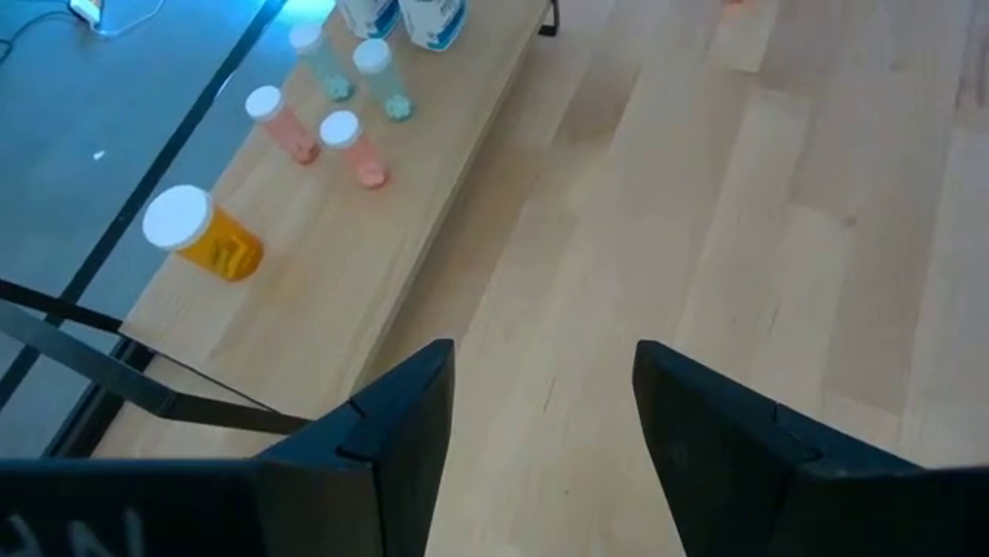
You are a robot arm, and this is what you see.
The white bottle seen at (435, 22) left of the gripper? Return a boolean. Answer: True
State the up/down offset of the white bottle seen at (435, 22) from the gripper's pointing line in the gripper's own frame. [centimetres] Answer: Up 11 centimetres.
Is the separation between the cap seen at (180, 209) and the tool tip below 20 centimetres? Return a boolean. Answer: False
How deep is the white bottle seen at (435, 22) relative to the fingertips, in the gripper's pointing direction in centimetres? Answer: About 34 centimetres.
